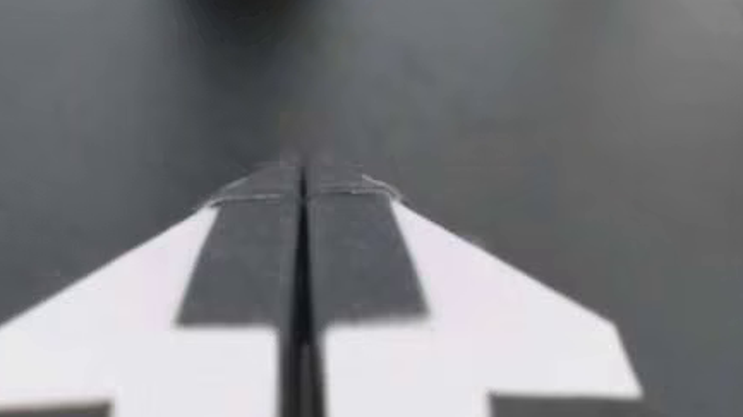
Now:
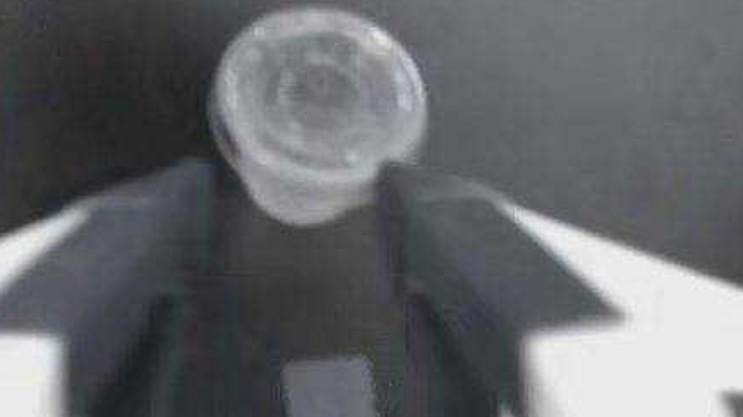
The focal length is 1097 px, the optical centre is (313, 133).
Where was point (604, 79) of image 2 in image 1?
out of view
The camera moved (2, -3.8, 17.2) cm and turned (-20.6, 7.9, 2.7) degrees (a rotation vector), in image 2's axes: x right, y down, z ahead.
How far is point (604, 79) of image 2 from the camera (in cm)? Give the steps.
In image 1: out of view, so can't triangulate
Estimated depth ~ 27.8 cm
